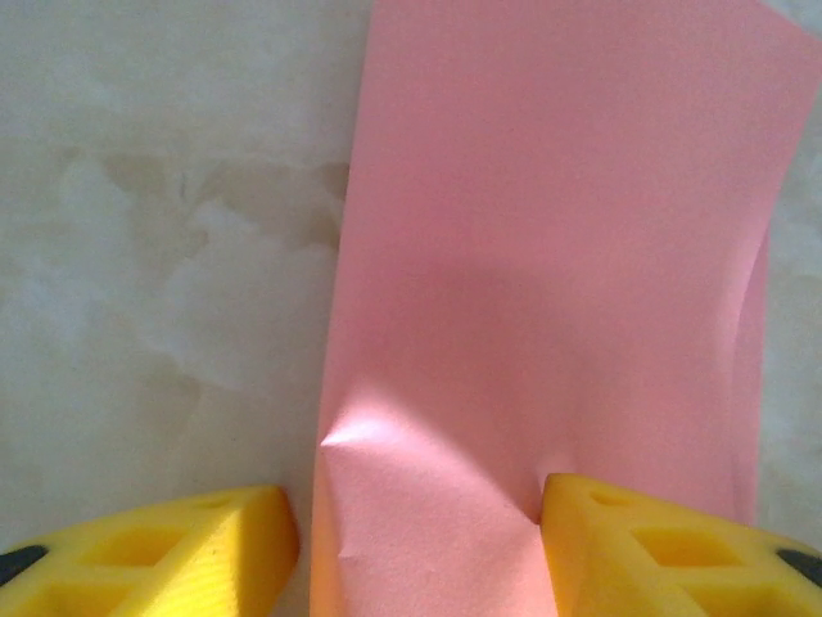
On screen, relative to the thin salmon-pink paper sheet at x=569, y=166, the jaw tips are lower.
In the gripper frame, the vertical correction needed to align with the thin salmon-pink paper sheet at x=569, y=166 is 0.055 m up.
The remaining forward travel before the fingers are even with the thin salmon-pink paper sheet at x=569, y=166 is 0.031 m.
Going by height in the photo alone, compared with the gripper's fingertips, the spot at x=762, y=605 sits lower.
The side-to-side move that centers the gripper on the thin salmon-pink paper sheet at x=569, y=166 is 0.031 m right.
